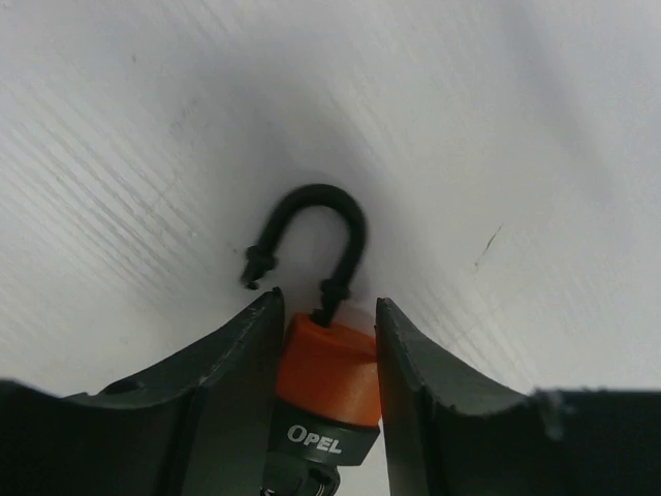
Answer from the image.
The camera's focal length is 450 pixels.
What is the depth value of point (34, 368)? 147 millimeters
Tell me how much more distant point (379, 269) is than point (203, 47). 30 millimeters
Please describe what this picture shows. Two black gripper fingers are positioned on either side of an orange and black object marked "OPEL", which has a black hook-shaped piece at its top, above a pale, streaked surface.
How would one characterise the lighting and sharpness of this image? Rather dim and slightly soft.
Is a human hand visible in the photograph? No, none is visible.
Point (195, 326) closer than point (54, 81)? no
